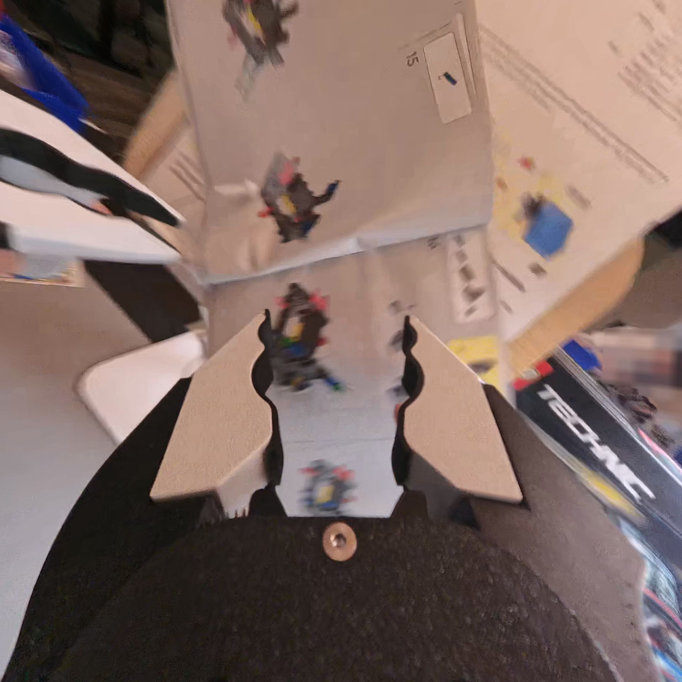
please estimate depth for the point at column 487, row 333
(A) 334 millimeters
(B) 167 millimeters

(B) 167 millimeters

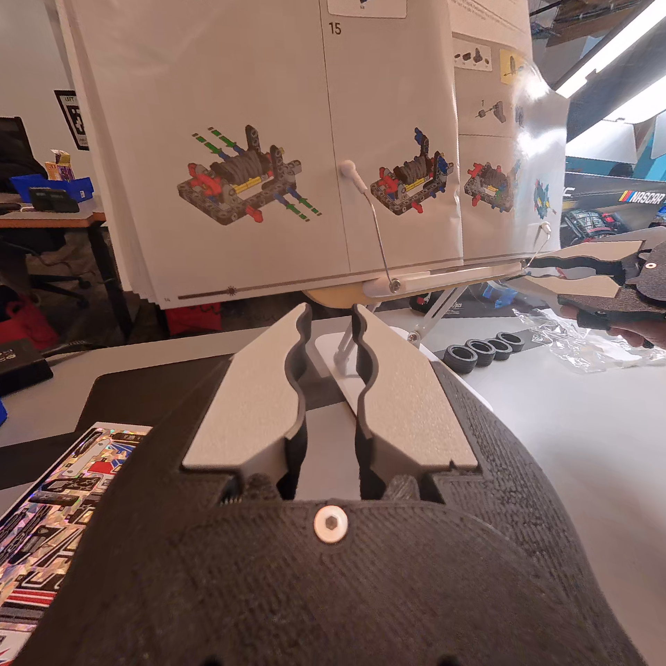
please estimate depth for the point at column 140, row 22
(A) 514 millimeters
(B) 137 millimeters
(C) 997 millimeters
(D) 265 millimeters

(B) 137 millimeters

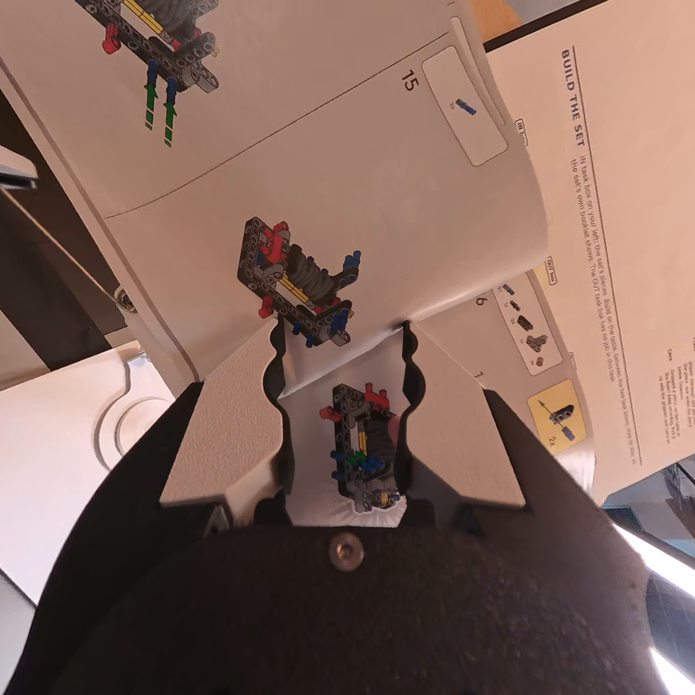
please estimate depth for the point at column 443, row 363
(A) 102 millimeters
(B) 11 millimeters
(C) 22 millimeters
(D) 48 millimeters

(A) 102 millimeters

